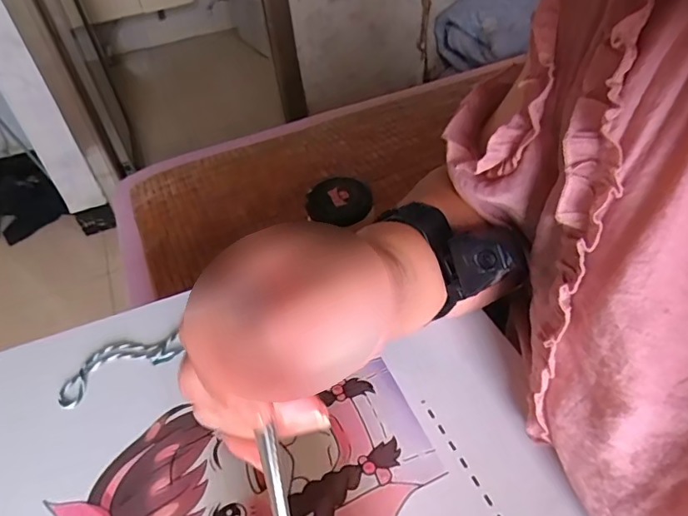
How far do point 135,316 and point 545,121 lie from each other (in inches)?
12.93

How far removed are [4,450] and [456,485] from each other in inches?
11.09

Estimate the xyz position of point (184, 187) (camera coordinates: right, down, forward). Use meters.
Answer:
(-0.301, -0.133, 0.941)

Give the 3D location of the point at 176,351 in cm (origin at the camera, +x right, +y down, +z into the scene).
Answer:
(-12.3, 6.9, 36.6)

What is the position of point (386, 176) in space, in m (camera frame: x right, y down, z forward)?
(0.076, -0.148, 0.899)

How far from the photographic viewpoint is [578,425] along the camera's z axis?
258 millimetres

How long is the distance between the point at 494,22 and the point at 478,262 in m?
1.774

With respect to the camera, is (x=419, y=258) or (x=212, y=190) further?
(x=212, y=190)

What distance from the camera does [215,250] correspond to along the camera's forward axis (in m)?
0.798

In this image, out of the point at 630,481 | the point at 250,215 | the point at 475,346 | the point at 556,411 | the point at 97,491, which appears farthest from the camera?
the point at 250,215

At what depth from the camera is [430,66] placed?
78.34 inches

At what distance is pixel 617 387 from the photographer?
23.5cm

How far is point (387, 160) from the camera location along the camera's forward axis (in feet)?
3.064

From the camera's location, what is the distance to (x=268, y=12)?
1.765m

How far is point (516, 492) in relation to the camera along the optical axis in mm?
286

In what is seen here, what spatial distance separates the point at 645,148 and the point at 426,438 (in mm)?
203

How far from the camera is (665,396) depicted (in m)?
0.227

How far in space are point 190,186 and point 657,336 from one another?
0.853 metres

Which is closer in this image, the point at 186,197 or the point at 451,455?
the point at 451,455

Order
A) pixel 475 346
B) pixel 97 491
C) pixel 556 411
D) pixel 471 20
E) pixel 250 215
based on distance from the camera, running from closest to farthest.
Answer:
pixel 556 411, pixel 97 491, pixel 475 346, pixel 250 215, pixel 471 20

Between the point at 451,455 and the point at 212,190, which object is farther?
the point at 212,190

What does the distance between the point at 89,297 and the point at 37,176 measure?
744mm

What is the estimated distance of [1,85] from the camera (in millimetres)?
1554
